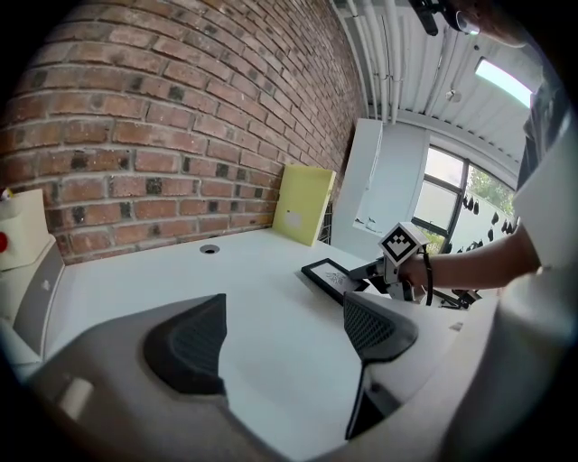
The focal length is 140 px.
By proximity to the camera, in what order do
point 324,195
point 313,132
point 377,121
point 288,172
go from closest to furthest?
point 324,195 < point 288,172 < point 313,132 < point 377,121

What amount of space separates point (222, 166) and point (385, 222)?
98.23 inches

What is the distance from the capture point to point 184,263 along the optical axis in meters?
0.281

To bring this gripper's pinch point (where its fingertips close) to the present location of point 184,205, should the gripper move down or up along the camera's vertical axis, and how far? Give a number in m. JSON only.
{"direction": "up", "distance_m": 0.126}

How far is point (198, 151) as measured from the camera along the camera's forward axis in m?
0.300

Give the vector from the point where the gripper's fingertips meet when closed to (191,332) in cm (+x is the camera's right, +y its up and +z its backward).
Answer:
(-5.7, 0.3, 6.0)

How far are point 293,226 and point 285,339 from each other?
0.474 m

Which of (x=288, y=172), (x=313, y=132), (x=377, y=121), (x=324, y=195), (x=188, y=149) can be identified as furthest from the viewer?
(x=377, y=121)

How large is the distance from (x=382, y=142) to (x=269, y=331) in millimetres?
2872

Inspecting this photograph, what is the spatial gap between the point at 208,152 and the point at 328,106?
874mm

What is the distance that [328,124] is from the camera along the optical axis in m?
0.798

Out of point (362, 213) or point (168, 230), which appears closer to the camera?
point (168, 230)

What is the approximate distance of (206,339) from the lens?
0.060 meters

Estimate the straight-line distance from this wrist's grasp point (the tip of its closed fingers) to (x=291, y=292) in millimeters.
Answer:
207

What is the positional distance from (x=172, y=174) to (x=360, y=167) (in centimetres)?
148.2

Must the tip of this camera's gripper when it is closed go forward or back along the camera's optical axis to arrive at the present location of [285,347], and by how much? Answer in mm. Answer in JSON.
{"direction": "forward", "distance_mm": 62}

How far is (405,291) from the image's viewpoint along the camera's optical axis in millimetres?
211

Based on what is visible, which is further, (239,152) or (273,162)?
(273,162)

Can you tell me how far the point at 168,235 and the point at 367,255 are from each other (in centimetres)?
154.2

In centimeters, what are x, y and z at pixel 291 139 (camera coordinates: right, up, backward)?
(1.0, 43.6, -57.9)

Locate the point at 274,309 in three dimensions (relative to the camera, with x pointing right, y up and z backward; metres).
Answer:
(-0.029, -0.153, -0.240)

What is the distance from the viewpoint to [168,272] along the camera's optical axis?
0.785 feet

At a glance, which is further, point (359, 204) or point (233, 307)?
point (359, 204)

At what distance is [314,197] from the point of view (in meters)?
0.539

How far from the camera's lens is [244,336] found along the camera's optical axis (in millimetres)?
175

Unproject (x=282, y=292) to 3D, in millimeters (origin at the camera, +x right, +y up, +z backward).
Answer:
(-16, -140, -290)

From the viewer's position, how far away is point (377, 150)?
1.228 m
